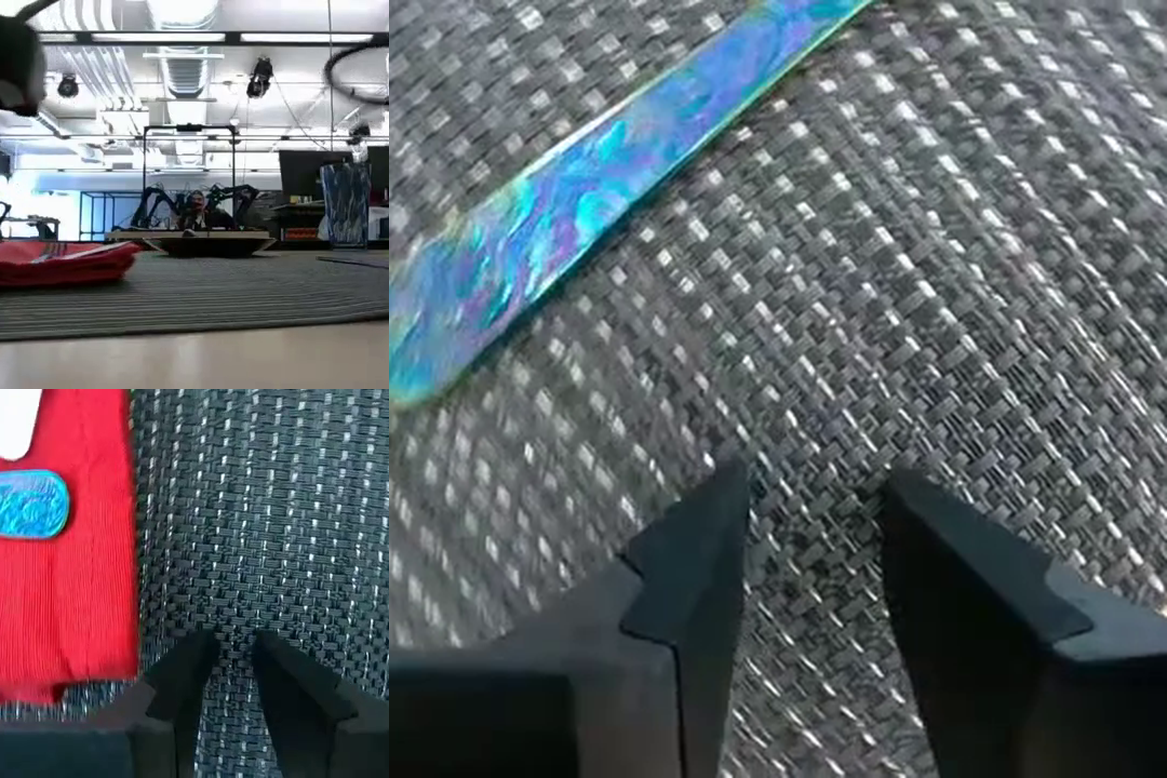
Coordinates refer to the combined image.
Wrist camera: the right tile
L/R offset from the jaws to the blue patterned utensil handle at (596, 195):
1.5 inches to the left.
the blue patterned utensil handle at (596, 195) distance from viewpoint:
4.3 inches.
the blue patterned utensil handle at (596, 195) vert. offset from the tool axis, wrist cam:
1.8 inches up.
